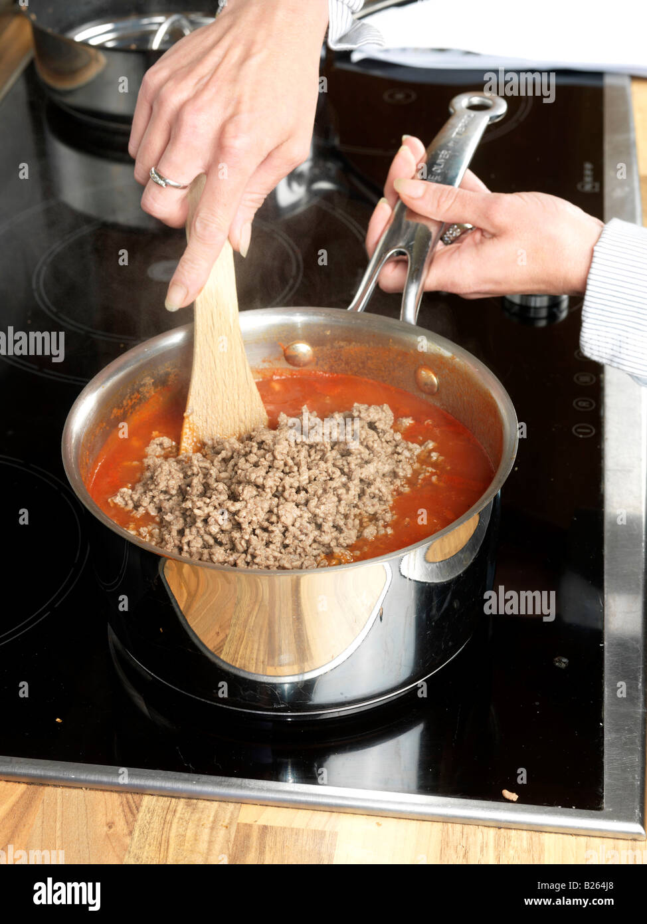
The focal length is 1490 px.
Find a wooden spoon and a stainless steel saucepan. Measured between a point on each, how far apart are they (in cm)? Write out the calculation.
Wooden spoon: at (218, 357), depth ≈ 71.9 cm
Stainless steel saucepan: at (317, 606), depth ≈ 60.6 cm
Gap across the image ≈ 11.9 cm
Depth gap = 71.9 − 60.6 = 11.3 cm
Distance = √(gap across the image² + depth gap²) = √(11.9² + 11.3²) = 16.4 cm
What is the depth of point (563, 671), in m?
0.674
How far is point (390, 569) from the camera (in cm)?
60.7
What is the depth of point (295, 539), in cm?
65.7
